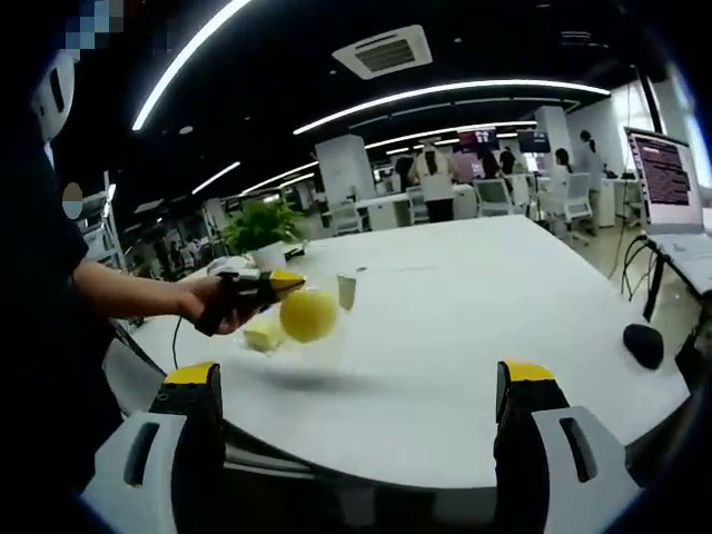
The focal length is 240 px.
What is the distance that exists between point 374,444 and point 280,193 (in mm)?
5799

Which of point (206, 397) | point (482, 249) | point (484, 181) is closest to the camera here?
point (206, 397)

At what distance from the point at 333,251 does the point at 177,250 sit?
5.409 meters

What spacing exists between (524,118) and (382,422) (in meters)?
7.278

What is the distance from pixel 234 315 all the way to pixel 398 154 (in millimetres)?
6182

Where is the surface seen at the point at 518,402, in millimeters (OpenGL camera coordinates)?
(60, -52, -61)

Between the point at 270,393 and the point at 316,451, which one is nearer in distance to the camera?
the point at 316,451

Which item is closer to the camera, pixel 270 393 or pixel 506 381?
pixel 506 381

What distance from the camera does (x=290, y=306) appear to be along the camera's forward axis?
0.309 meters

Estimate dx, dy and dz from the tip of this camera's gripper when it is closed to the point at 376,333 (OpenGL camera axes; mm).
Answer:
(23, -75, -293)

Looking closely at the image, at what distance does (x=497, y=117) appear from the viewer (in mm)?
4552

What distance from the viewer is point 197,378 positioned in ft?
0.260

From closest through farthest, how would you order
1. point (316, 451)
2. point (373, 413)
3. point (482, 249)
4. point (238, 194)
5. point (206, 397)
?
point (206, 397) < point (316, 451) < point (373, 413) < point (482, 249) < point (238, 194)

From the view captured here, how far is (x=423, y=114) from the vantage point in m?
4.745

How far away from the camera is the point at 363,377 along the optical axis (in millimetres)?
318

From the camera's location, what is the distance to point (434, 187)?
8.550 ft

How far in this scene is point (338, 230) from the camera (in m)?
3.811

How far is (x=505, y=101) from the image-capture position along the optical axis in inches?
149.87

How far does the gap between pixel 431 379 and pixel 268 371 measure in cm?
27.7

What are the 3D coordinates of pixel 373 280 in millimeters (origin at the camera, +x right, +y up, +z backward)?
(43, -51, -655)

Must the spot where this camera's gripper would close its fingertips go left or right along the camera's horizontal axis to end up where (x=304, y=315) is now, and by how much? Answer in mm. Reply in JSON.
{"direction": "left", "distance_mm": 83}

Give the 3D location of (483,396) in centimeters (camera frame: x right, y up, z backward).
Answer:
(15.3, -16.3, -22.3)

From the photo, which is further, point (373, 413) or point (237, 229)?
point (237, 229)

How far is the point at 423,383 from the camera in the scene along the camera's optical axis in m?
0.279

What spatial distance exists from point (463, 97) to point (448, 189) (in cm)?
327.6

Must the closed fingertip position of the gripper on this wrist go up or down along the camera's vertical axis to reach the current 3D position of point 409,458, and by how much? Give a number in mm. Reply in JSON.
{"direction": "down", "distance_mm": 148}

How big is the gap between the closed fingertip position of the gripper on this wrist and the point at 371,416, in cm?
18.0
